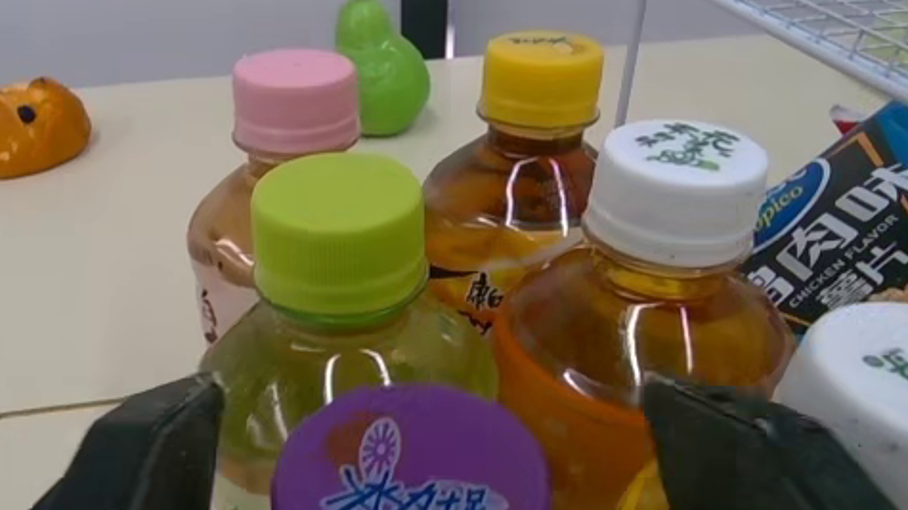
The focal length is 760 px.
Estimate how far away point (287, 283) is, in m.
0.125
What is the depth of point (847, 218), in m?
0.237
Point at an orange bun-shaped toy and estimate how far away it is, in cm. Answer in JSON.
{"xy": [21, 128], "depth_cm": 46.9}
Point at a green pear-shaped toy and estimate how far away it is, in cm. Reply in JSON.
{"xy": [392, 71], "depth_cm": 49.4}
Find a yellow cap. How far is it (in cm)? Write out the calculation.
Location: (541, 75)
Edge pixels: (485, 74), (599, 84)
Span in pixels = sqrt((599 - 485)**2 + (84 - 74)**2) = 114 px
Actual span ~ 2.8 cm
Depth = focal length * actual span / span in pixels = 760 * 2.8 / 114 = 18.7 cm
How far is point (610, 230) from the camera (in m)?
0.136
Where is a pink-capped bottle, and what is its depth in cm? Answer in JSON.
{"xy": [295, 94], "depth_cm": 16.9}
